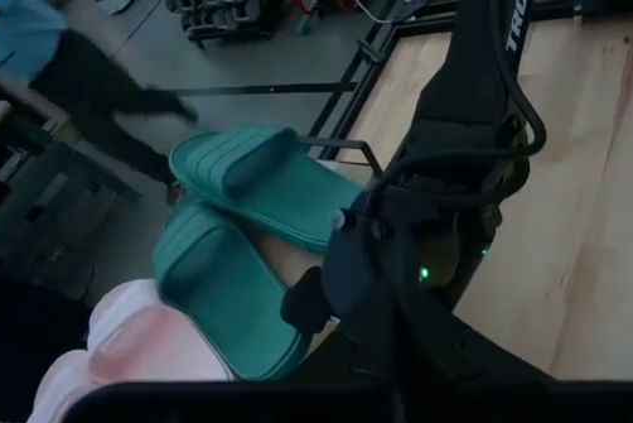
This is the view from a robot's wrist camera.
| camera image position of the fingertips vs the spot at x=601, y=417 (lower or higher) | higher |
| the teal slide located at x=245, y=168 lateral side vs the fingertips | left |
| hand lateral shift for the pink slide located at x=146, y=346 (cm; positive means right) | -21.0 |
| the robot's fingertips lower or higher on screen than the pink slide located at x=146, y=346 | higher |
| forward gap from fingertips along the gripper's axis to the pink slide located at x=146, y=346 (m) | 0.232 |
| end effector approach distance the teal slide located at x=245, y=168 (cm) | 30.1 |
